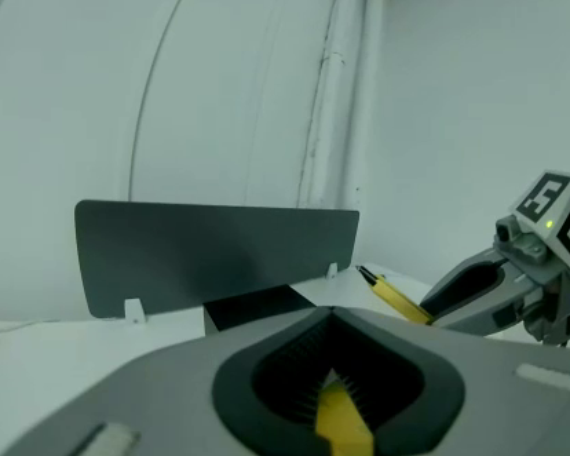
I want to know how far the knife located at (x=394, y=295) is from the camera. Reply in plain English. The depth of the knife located at (x=394, y=295) is 0.163 meters.
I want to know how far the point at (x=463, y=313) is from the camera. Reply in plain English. The depth of the point at (x=463, y=313) is 0.125 meters.
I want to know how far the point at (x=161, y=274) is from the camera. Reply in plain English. The depth of the point at (x=161, y=274) is 0.426 meters.
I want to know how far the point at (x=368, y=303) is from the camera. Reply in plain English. The depth of the point at (x=368, y=303) is 0.590 meters.
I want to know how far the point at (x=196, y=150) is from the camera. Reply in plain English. The depth of the point at (x=196, y=150) is 0.513 meters.
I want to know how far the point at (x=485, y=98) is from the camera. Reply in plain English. The depth of the point at (x=485, y=98) is 0.489 meters.
